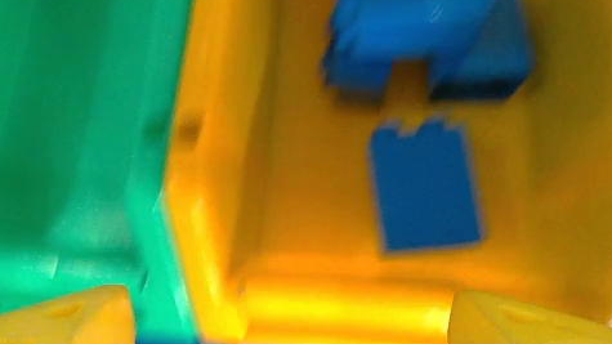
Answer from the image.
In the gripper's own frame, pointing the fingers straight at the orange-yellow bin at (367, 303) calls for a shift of 0.021 metres right and 0.035 metres down.
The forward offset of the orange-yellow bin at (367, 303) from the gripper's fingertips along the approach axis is 0.039 metres.
